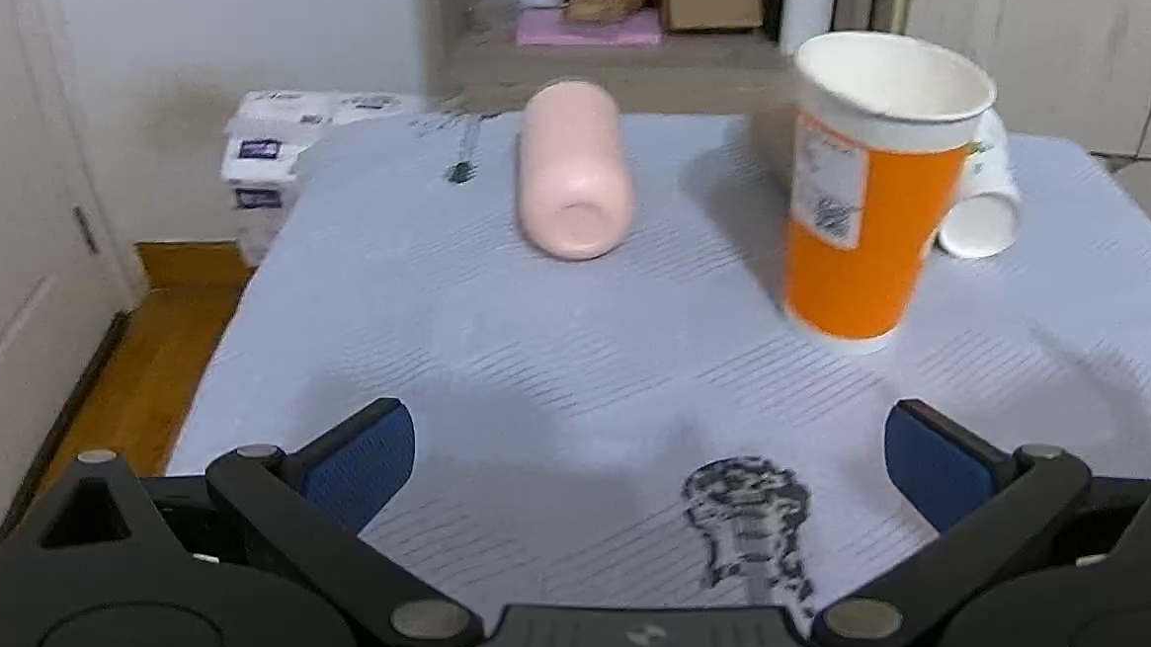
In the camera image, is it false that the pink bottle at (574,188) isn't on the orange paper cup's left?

yes

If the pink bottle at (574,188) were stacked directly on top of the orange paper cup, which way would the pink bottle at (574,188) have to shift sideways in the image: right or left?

right

